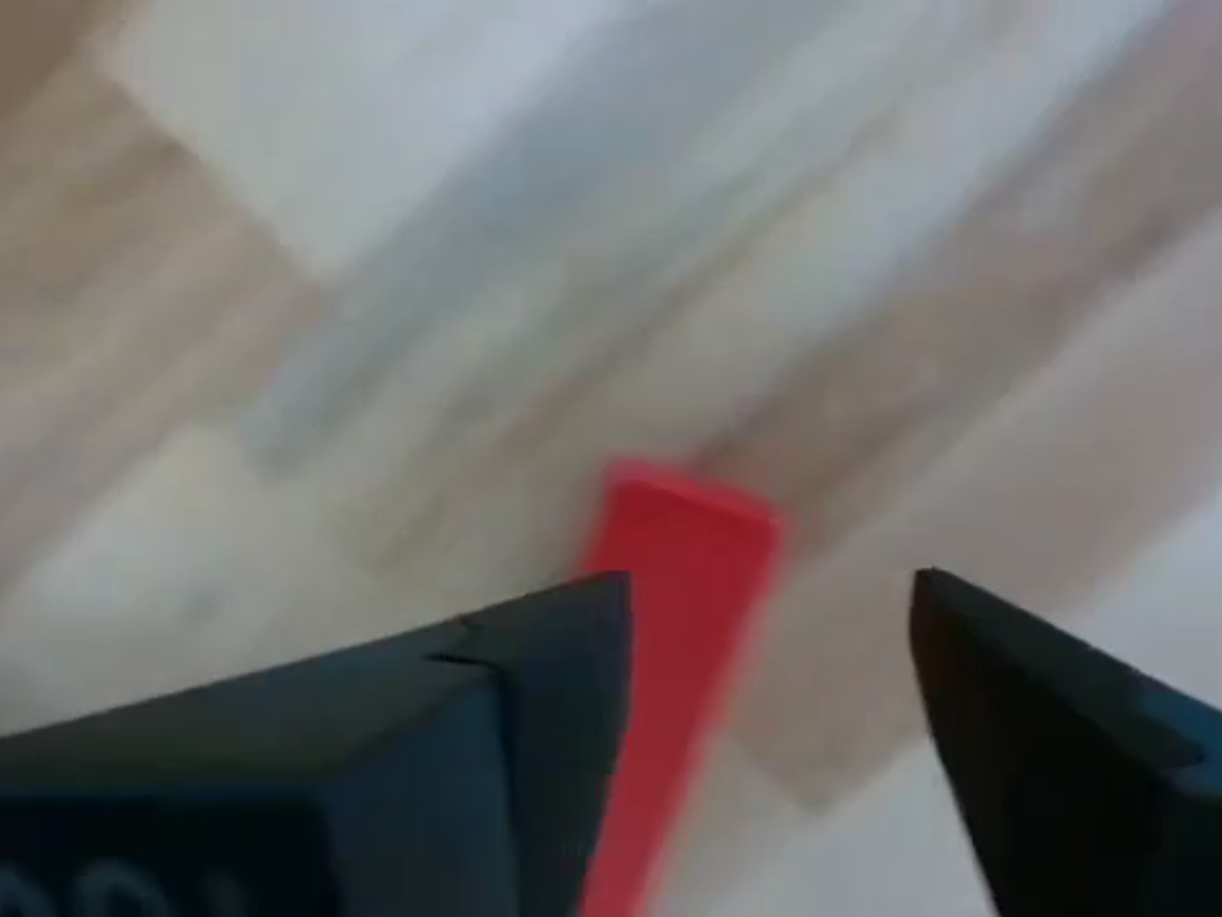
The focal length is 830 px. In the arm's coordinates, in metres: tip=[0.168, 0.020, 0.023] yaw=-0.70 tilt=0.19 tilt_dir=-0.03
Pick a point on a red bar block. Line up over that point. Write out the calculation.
Red bar block: at (691, 533)
Spot straight below the gripper: (728, 539)
Error right in the image: about -0.006 m
Error up in the image: about 0.001 m
Image right, in the arm's axes = (cos(yaw), sin(yaw)) = (cos(-0.70), sin(-0.70)) = (0.765, -0.644)
Image up, in the arm's axes = (-sin(yaw), cos(yaw)) = (0.644, 0.765)
Move = error right * image right + error up * image up = -0.006 * (0.765, -0.644) + 0.001 * (0.644, 0.765) = (-0.004, 0.005) m
Goal = tip + move = (0.168, 0.020) + (-0.004, 0.005) = (0.164, 0.025) m
Length of the move = sqrt((-0.004)^2 + 0.005^2) = 0.006 m
Lined up already (within 0.02 m)? 0.006 < 0.02, so yes
